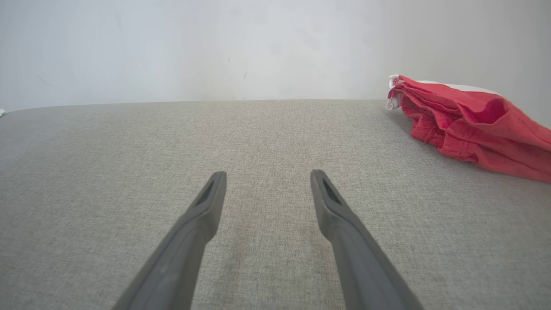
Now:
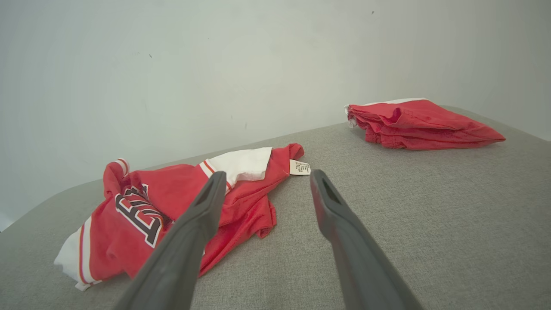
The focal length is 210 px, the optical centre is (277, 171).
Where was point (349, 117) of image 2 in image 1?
[392, 94]
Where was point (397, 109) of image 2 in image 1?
[497, 102]
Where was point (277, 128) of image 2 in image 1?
[284, 87]
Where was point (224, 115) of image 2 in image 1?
[218, 54]
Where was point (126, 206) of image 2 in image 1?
out of view
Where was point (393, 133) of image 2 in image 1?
[467, 137]
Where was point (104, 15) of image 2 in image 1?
out of view
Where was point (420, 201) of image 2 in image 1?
[504, 273]
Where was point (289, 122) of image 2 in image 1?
[301, 84]
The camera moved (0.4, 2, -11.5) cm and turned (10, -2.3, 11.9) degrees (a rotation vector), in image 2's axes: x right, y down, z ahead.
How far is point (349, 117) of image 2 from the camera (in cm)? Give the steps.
Match in image 1: (392, 94)
Lens distortion: small
Without the rotation = (392, 94) rotated by (-10, 2.3, -11.9) degrees = (382, 110)
Shift in x = 382 − 349 = 33 px
Pixels from centre = 382 − 277 = 105 px
Depth = (focal length × move right − pixels from centre × move ahead) / shift = (210 × 0.4 − 105 × (-11.5)) / 33 = (84 − (-1207.5)) / 33 = 1291.5 / 33 = 39.1 cm
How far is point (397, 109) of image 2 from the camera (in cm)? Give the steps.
Match in image 1: (497, 102)
Lens distortion: too large to triangulate
Estimated depth ≈ 26.9 cm
